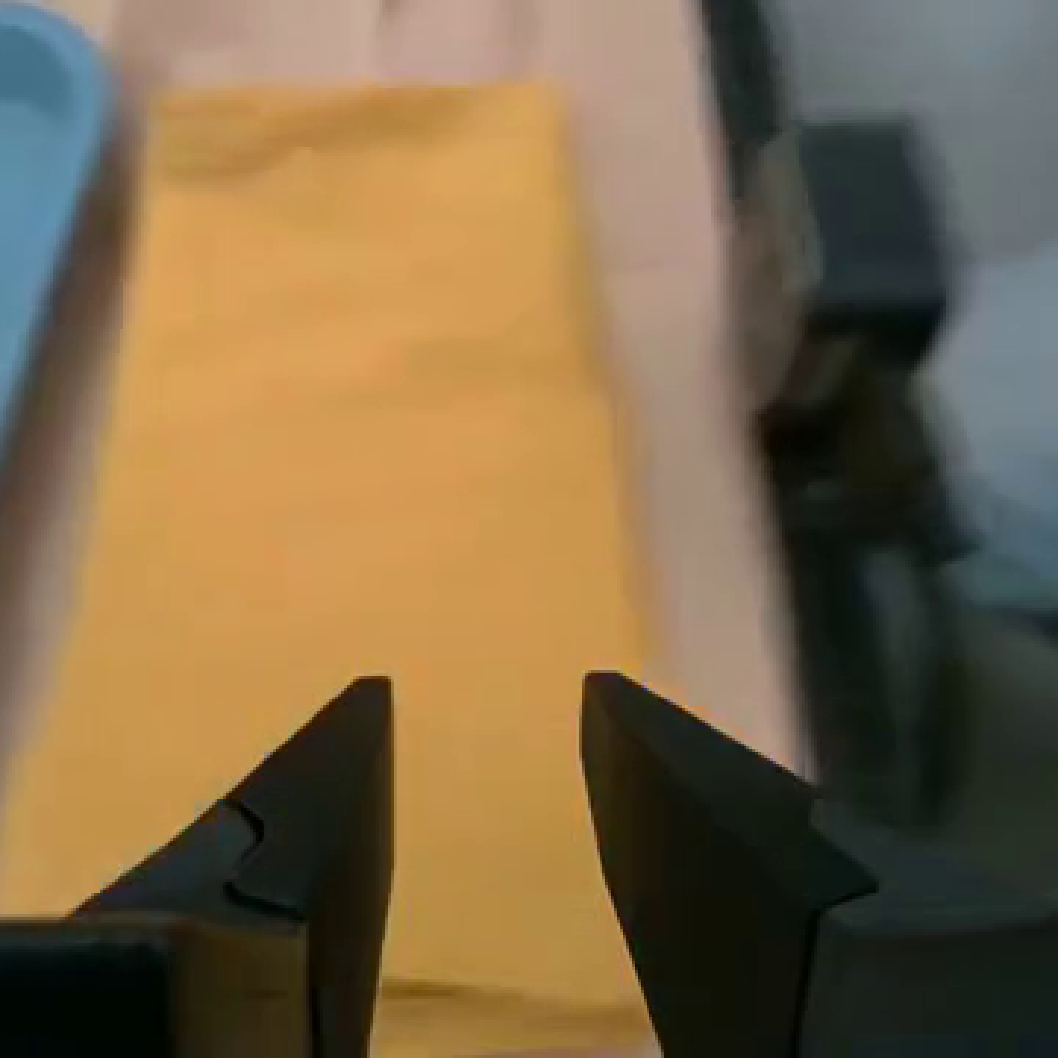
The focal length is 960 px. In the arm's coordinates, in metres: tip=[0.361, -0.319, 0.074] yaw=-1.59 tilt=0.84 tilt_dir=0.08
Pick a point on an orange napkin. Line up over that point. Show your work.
Orange napkin: pixel (339, 415)
Going straight down, the gripper lands at: (488, 815)
Gap right in the picture ≈ -0.029 m
Gap up in the picture ≈ 0.092 m
Picture right, in the arm's axes = (cos(yaw), sin(yaw)) = (cos(-1.59), sin(-1.59)) = (-0.019, -1.000)
Picture up, in the arm's axes = (-sin(yaw), cos(yaw)) = (1.000, -0.019)
Move = gap right · picture right + gap up · picture up = -0.029 · (-0.019, -1.000) + 0.092 · (1.000, -0.019) = (0.093, 0.027) m
New position = tip + move = (0.361, -0.319) + (0.093, 0.027) = (0.454, -0.292) m
Length of the move = √(0.093² + 0.027²) = 0.097 m
Lined up before the move (within 0.02 m)? 0.097 ≥ 0.02, so no
